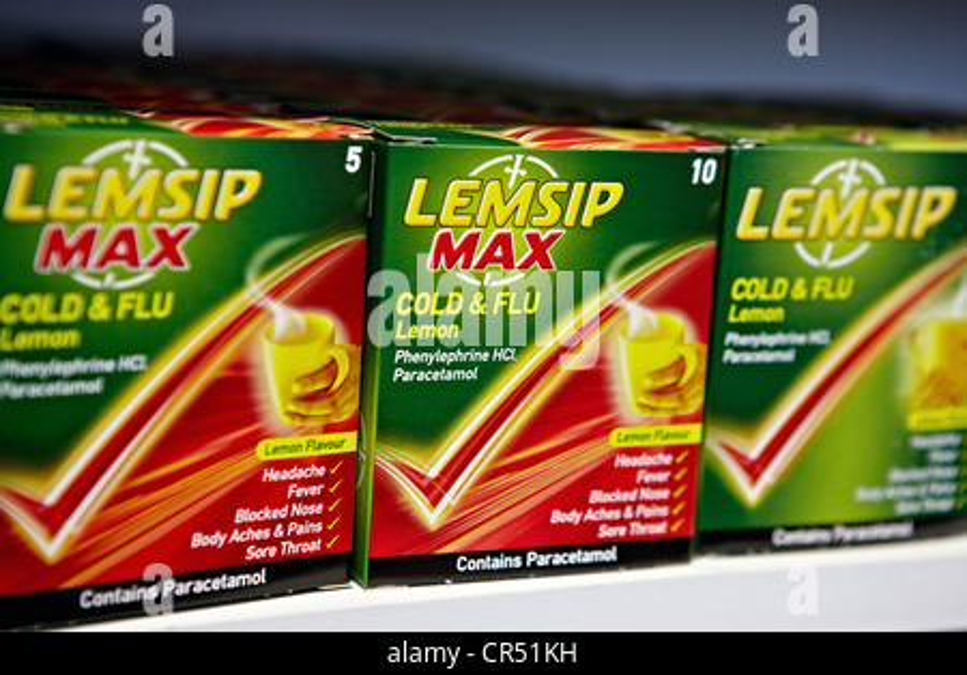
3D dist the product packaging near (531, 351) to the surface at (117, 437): 10.1 cm.
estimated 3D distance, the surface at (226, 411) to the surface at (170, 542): 3.2 cm.
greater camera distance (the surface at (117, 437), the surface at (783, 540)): The surface at (783, 540).
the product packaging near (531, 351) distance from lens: 43.8 cm.
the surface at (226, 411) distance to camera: 41.5 cm.
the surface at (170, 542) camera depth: 41.4 cm.
